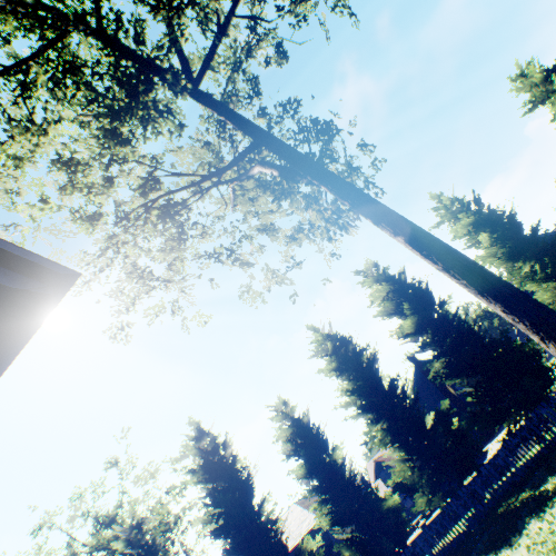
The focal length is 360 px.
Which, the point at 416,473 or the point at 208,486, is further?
the point at 208,486

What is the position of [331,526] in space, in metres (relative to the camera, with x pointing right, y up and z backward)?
(2.81, -12.24, -18.39)

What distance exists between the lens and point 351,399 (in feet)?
65.5

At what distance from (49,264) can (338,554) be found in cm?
5513

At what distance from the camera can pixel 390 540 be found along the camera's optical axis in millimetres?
17712

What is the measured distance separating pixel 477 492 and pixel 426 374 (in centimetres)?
2906

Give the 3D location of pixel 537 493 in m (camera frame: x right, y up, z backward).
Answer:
(8.33, -6.82, -11.15)

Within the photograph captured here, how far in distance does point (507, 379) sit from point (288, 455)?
40.4ft

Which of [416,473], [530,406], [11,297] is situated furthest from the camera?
[416,473]

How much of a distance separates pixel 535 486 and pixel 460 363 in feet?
20.3

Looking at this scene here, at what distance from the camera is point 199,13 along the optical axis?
1120 cm

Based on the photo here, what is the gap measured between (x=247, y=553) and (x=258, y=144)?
2015cm

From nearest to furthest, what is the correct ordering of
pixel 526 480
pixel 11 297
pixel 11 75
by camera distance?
1. pixel 11 297
2. pixel 11 75
3. pixel 526 480

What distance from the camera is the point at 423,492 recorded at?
16564 millimetres

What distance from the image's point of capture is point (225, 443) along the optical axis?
2365 cm

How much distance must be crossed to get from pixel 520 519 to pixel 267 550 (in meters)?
13.6

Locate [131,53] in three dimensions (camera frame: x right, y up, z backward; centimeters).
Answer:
(-406, 634, -999)

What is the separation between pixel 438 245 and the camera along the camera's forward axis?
7.19m

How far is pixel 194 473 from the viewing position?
22445mm

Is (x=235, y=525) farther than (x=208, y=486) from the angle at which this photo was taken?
No

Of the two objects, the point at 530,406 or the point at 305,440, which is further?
the point at 305,440

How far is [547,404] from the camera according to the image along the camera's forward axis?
47.8ft

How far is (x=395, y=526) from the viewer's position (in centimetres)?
1783
